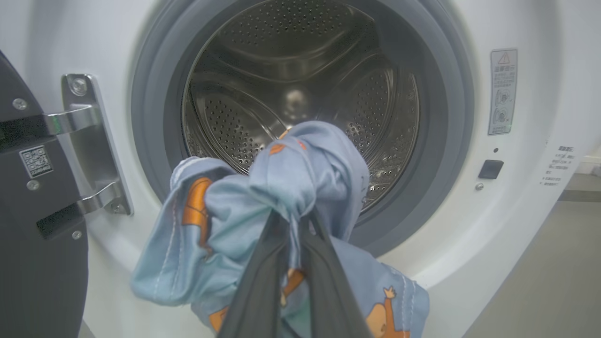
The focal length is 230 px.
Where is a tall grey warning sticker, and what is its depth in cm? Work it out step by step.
Location: (503, 91)
Edges: (501, 133), (504, 49)
Size in the image = sqrt((504 - 501)^2 + (133 - 49)^2) = 84 px
Actual size: about 8.1 cm
Distance from the camera = focal length * actual size / size in the image = 230 * 8.1 / 84 = 22.2 cm
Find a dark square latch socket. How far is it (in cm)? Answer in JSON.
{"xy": [491, 169], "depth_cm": 24.9}
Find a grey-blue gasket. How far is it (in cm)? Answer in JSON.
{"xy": [441, 140], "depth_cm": 23.6}
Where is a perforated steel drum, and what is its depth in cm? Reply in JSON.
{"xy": [291, 94], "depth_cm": 52.6}
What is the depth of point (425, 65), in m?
0.209
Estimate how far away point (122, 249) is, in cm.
26.0
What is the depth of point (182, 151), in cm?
26.7
